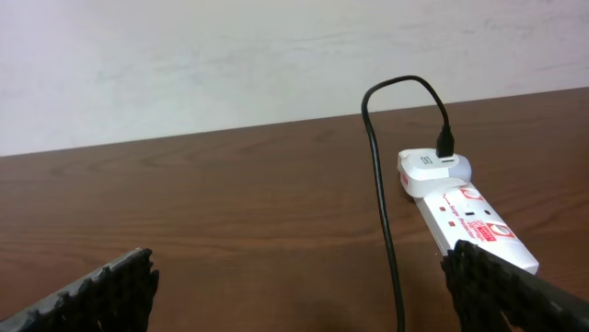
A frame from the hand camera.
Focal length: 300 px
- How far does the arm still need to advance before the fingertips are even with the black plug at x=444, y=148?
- Around 231 mm forward.
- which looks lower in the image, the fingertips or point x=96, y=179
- The fingertips are lower in the image.
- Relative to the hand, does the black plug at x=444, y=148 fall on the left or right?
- Confirmed: right.
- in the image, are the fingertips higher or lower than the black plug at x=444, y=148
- In the image, the fingertips appear lower than the black plug at x=444, y=148.
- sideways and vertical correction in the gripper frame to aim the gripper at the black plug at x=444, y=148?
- You'd move 165 mm right and 47 mm down.
